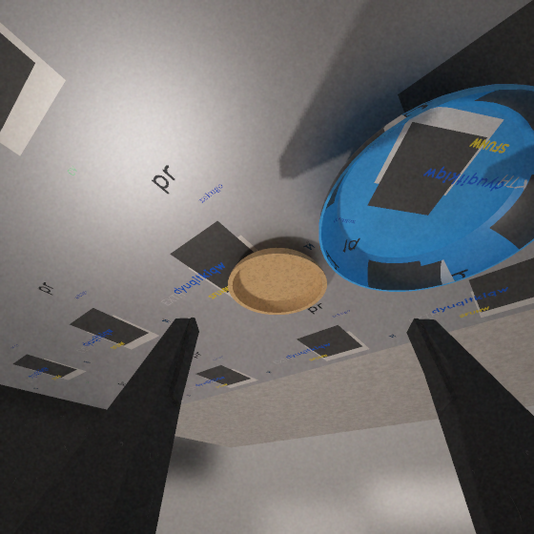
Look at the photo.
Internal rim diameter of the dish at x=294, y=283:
6.4 centimeters
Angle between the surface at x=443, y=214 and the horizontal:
0°
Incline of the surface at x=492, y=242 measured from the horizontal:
57°
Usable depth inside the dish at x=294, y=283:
0.9 centimeters
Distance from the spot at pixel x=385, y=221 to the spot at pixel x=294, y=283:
7.8 centimeters
